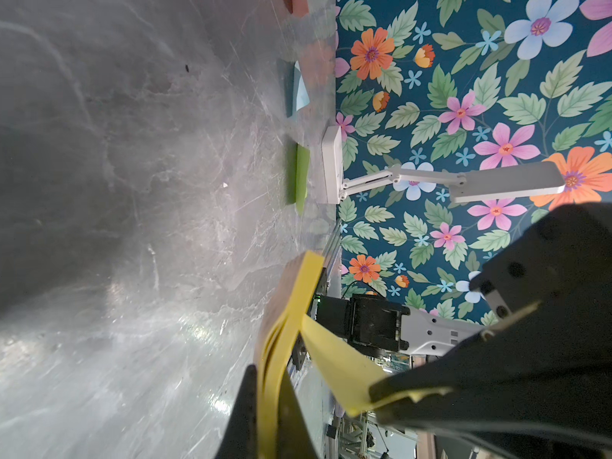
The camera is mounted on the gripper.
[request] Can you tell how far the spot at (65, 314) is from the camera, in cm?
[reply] 9.4 centimeters.
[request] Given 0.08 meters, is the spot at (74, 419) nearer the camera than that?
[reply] No.
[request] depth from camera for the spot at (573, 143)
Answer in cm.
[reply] 56.4 centimeters.
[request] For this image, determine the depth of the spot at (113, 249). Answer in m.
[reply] 0.113 meters.
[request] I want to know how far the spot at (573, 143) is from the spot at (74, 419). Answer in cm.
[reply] 79.4 centimeters.
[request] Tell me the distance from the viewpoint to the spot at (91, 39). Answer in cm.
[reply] 9.8 centimeters.
